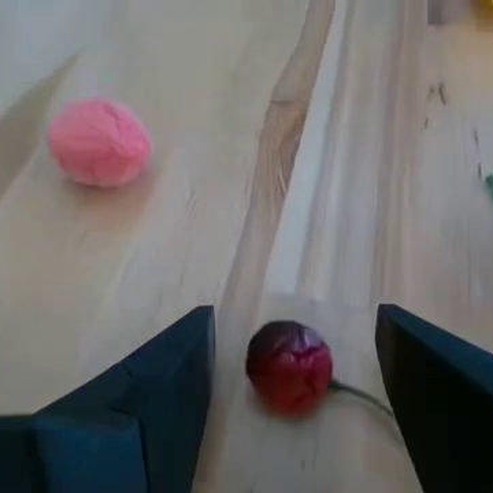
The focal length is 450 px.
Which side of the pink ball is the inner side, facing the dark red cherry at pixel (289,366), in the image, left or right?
Right
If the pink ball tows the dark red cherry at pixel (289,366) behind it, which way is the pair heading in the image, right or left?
Left
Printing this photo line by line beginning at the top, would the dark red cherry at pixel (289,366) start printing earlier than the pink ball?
No
